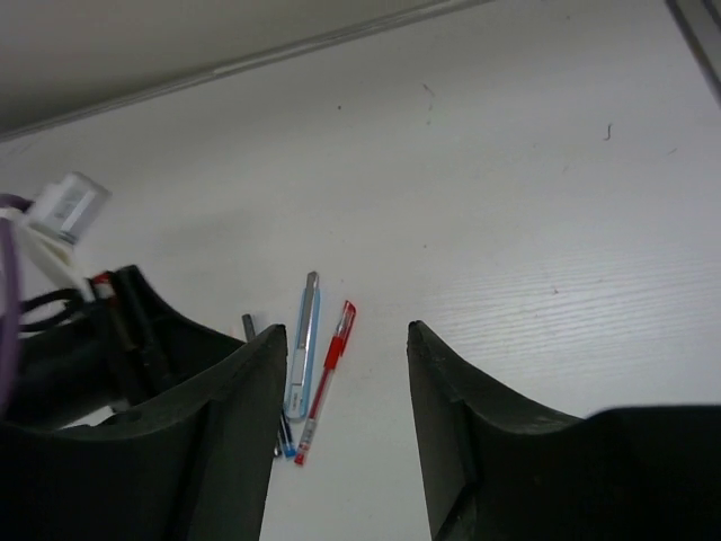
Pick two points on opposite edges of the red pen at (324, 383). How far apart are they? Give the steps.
Actual span ~ 14.7 cm
Edges: (297, 464), (351, 304)
Span in the image = sqrt((351 - 297)**2 + (464 - 304)**2) = 169 px
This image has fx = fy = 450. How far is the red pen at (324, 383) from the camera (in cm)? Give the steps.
Depth = focal length * actual span / span in the image = 450 * 14.7 / 169 = 39.1 cm
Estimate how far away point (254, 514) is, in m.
0.10
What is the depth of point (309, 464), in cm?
37.6
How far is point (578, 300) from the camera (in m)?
0.37
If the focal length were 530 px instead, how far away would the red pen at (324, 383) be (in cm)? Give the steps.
Depth = focal length * actual span / span in the image = 530 * 14.7 / 169 = 46.1 cm
